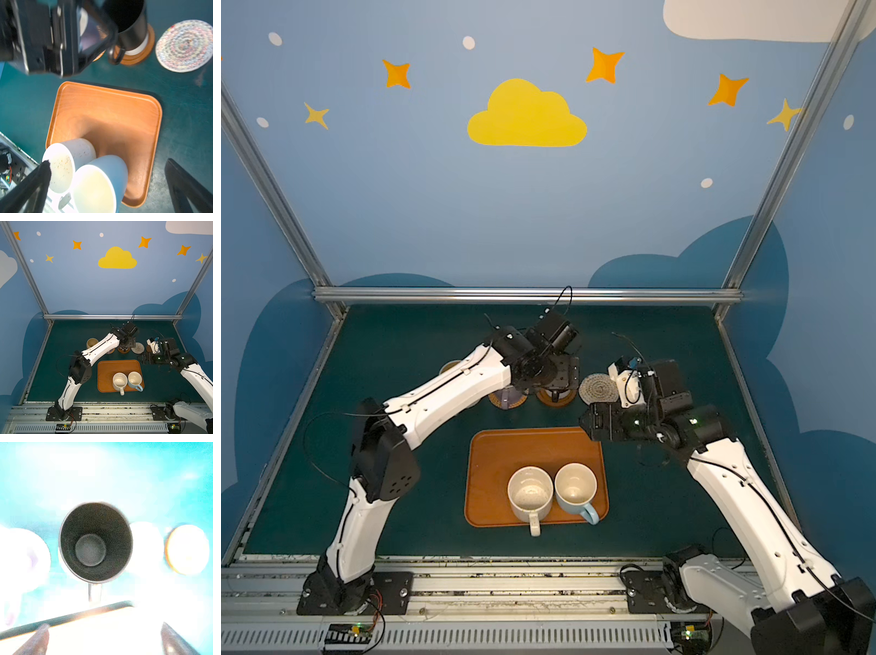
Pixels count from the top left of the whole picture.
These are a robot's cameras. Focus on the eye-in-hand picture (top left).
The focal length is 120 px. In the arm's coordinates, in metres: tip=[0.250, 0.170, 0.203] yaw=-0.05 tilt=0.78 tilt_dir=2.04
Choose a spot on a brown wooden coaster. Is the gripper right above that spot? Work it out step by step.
Brown wooden coaster: at (142, 53)
Going straight down, the gripper lands at: (142, 138)
Gap right in the image ≈ 0.012 m
Gap up in the image ≈ 0.182 m
Image right, in the arm's axes = (cos(yaw), sin(yaw)) = (cos(-0.05), sin(-0.05)) = (0.999, -0.050)
Image up, in the arm's axes = (-sin(yaw), cos(yaw)) = (0.050, 0.999)
Move = gap right · image right + gap up · image up = 0.012 · (0.999, -0.050) + 0.182 · (0.050, 0.999) = (0.021, 0.181) m
Goal = tip + move = (0.250, 0.170) + (0.021, 0.181) = (0.271, 0.351) m
Distance to move = √(0.021² + 0.181²) = 0.182 m
Lined up (within 0.02 m)? 0.182 ≥ 0.02, so no
